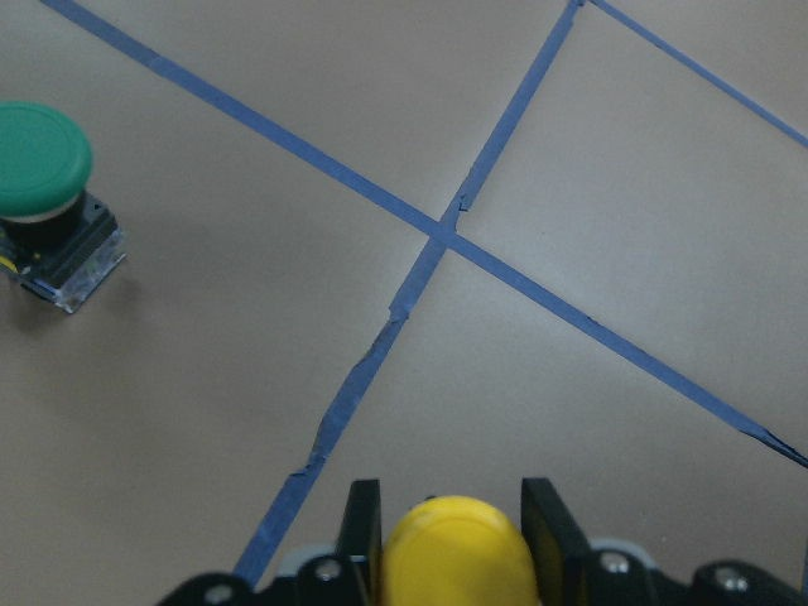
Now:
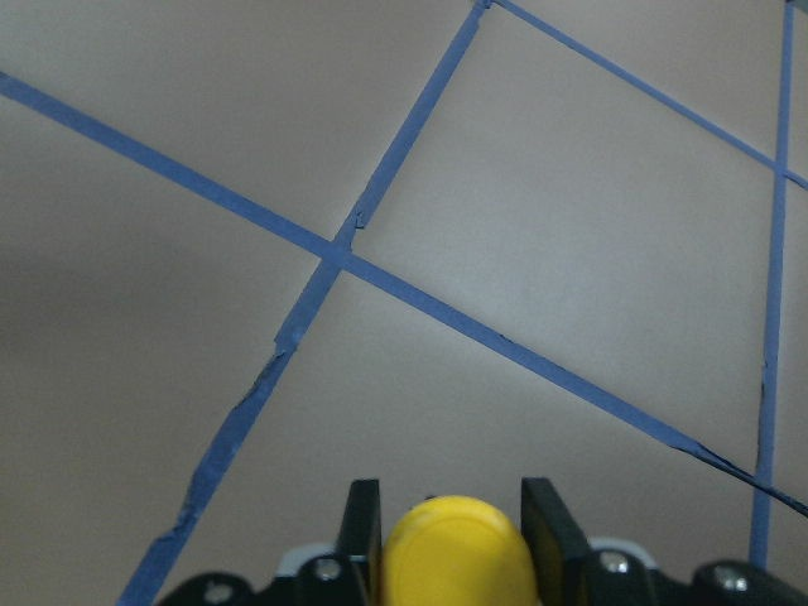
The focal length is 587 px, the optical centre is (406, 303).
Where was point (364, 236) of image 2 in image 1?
[467, 218]
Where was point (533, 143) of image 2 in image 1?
[621, 138]
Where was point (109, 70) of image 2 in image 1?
[244, 53]
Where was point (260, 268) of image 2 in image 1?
[377, 242]
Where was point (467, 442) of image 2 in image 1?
[556, 412]
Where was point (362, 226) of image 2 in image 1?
[466, 209]
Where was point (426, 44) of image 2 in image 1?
[524, 39]
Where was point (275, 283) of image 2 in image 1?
[390, 257]
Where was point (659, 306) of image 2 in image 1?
[735, 300]
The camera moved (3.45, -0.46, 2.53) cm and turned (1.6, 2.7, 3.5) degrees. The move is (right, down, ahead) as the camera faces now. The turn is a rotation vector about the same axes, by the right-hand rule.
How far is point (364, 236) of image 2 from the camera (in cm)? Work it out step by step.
Match in image 1: (467, 218)
Lens distortion: small
With the camera's turn undone = (467, 218) rotated by (-1.6, -2.7, -3.5) degrees = (434, 232)
Parallax in x = 434 − 364 = 70 px
Pixels from centre = 434 − 406 = 28 px
Depth = (focal length × move right − pixels from centre × move ahead) ÷ parallax = (587 × 3.45 − 28 × 2.53) ÷ 70 = (2025.15 − 70.84) ÷ 70 = 1954.31 ÷ 70 = 27.9 cm
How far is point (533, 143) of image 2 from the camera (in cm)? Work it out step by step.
Match in image 1: (621, 138)
Lens distortion: small
With the camera's turn undone = (621, 138) rotated by (-1.6, -2.7, -3.5) degrees = (579, 146)
Parallax in x = 579 − 533 = 46 px
Pixels from centre = 579 − 406 = 173 px
Depth = (focal length × move right − pixels from centre × move ahead) ÷ parallax = (587 × 3.45 − 173 × 2.53) ÷ 46 = (2025.15 − 437.69) ÷ 46 = 1587.46 ÷ 46 = 34.5 cm
